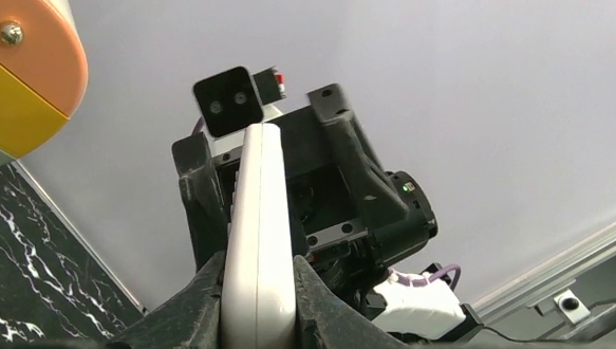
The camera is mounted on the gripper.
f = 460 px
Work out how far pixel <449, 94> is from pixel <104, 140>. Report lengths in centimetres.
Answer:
The distance is about 57.7 cm.
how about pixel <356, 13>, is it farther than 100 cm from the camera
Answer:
no
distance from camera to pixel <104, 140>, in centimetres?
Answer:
The camera is 74.2 cm from pixel <104, 140>.
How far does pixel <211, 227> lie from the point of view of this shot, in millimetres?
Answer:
Estimated at 209 mm.
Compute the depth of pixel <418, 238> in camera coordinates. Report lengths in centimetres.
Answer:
Roughly 33.7 cm from the viewpoint.
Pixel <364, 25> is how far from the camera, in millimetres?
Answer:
That's 739 mm.
